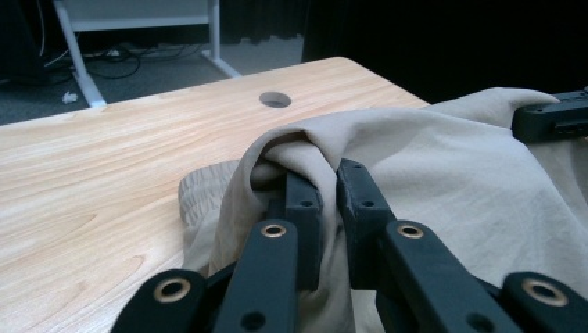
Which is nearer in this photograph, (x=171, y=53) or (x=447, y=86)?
(x=447, y=86)

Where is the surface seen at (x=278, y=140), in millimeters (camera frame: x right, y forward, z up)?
(-6, 108, 9)

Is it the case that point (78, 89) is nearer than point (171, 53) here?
Yes

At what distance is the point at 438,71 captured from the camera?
1033 mm

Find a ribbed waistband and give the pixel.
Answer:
(201, 189)

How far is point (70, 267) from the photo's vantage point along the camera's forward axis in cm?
23.1

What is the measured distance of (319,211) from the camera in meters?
0.084

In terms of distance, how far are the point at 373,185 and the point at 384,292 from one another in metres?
0.031

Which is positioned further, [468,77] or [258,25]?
[258,25]

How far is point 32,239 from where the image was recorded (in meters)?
0.242

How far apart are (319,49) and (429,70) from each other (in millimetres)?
570

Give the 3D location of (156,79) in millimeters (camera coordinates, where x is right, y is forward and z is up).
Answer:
(-787, 1707, 496)

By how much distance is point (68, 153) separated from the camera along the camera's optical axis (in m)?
0.317

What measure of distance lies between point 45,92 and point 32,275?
5.410ft

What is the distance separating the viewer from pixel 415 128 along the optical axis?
0.152 meters

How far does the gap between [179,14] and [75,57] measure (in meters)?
0.579

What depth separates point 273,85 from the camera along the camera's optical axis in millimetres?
502

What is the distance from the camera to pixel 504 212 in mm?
144
